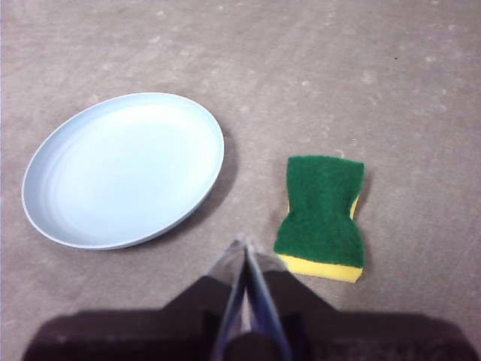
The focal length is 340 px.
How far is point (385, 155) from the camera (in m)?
0.343
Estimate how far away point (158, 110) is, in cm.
39.9
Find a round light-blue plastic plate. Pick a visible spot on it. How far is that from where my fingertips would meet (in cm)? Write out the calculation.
Where the fingertips would meet: pixel (246, 244), depth ≈ 13.4 cm
Round light-blue plastic plate: pixel (124, 169), depth ≈ 35.9 cm
Forward = object depth - fingertip depth = 35.9 - 13.4 = 22.5 cm
Right of the fingertips ≈ -12.9 cm
Down from the fingertips ≈ -3.6 cm
Distance = √(forward² + right² + down²) = √(22.5² + (-12.9)² + (-3.6)²) = 26.2 cm
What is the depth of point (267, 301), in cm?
8.5
